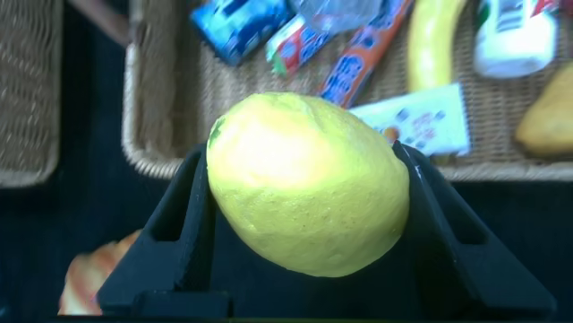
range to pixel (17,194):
25 centimeters
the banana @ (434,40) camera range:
22 centimeters
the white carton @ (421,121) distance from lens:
19 centimeters
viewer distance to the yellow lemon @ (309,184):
8 centimeters
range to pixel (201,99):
26 centimeters
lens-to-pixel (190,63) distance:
26 centimeters
